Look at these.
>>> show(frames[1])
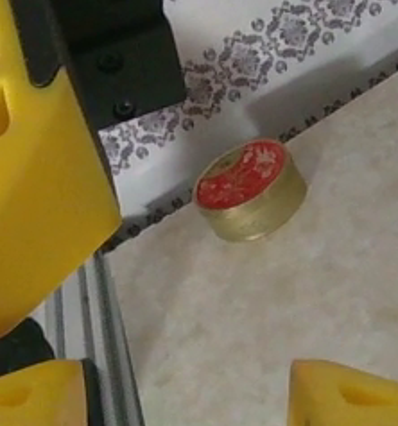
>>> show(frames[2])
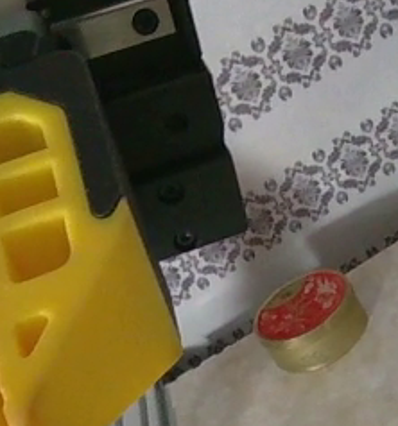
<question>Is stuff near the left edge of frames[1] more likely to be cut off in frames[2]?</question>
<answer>no</answer>
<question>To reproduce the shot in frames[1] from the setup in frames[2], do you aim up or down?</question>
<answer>down</answer>
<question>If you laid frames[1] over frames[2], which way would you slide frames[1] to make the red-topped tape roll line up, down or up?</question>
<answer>down</answer>
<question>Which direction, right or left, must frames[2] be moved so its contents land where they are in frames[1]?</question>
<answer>left</answer>
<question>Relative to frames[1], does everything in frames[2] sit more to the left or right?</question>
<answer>right</answer>
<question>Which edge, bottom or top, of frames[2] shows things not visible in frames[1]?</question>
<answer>top</answer>
